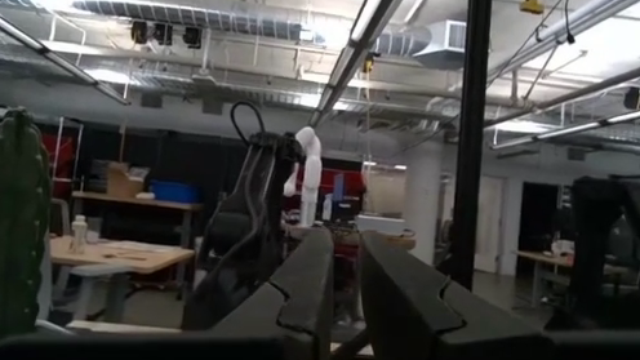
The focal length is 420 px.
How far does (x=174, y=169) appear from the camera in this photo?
4.305 m

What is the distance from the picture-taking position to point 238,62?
4.446 m

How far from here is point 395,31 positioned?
341.9 cm

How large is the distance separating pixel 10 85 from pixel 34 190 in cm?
549.9

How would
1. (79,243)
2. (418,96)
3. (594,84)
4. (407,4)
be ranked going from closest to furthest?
(79,243) → (407,4) → (594,84) → (418,96)

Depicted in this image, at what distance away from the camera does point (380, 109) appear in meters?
5.051

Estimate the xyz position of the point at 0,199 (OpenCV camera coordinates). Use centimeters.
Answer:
(-30.3, 1.8, 38.4)

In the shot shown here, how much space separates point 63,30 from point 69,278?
3.143m

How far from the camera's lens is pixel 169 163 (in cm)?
432.0

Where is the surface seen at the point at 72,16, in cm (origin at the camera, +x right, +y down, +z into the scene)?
(-240.2, -159.3, 395.3)

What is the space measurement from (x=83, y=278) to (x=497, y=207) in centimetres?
447.7

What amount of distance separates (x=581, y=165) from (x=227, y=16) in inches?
174.92

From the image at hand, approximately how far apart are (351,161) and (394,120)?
2.431 ft

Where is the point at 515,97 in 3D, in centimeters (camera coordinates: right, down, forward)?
(213.9, -90.6, 462.4)

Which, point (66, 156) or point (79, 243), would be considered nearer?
point (79, 243)

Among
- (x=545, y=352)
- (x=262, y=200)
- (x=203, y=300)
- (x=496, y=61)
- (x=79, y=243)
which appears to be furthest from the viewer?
(x=496, y=61)

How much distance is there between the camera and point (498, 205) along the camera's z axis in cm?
500.1

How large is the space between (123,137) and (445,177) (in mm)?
3731

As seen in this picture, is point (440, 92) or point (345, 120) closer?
point (440, 92)

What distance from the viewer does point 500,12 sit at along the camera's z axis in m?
3.226

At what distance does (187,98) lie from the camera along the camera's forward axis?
15.996ft

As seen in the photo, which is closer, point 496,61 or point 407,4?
point 407,4

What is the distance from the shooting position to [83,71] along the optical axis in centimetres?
446.5
